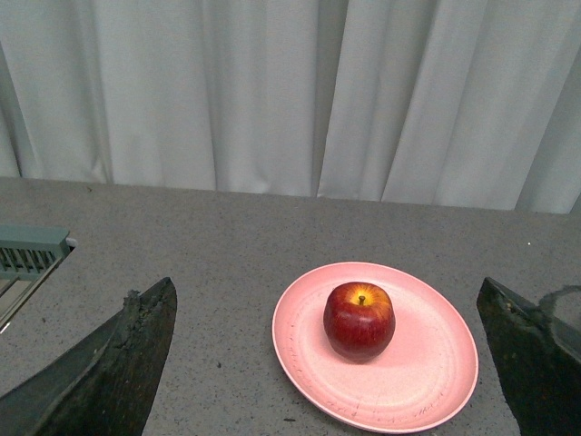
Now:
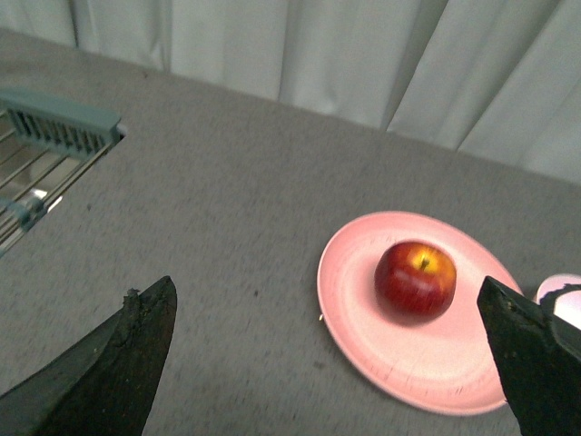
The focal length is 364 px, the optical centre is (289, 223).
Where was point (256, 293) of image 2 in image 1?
[219, 366]
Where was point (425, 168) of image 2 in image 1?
[356, 221]
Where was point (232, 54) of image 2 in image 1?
[168, 158]
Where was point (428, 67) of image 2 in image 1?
[336, 139]
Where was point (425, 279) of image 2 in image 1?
[364, 312]
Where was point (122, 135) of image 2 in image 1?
[71, 247]
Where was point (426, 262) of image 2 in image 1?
[362, 298]
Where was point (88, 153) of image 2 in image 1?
[39, 270]
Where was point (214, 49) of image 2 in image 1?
[150, 156]
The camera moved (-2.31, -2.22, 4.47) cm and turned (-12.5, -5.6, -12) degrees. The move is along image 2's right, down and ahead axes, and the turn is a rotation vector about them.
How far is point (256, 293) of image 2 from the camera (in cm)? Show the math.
Match in image 1: (219, 366)
Lens distortion: small
Corrected for the turn = (219, 366) rotated by (12.5, 5.6, 12) degrees = (240, 267)
Shift in y = 267 - 293 = -26 px
Pixels from centre = 267 - 223 = 44 px
Depth = (focal length * move down - pixels from centre * move ahead) / shift = (364 * (-2.22) - 44 * 4.47) / (-26) = (-808.08 - 196.68) / (-26) = -1004.76 / (-26) = 38.6 cm
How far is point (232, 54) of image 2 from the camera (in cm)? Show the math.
Match in image 1: (168, 158)
Lens distortion: small
Corrected for the turn = (168, 158) rotated by (12.5, 5.6, 12) degrees = (224, 53)
Shift in x = 224 - 232 = -8 px, too small to triangulate
Estimated depth ≈ 61.3 cm
